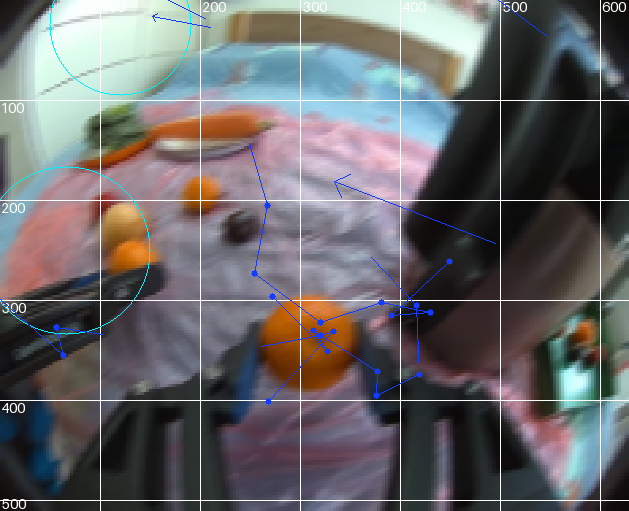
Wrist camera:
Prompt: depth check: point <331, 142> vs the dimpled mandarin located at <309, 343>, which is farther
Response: The farther one is point <331, 142>.

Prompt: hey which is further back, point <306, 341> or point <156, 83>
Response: Point <156, 83>, I'd say.

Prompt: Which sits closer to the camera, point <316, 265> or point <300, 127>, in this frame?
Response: Point <316, 265>, I think.

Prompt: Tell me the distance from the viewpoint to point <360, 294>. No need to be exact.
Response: 19 centimetres, roughly.

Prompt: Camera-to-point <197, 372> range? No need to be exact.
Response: Looks like 13 centimetres.

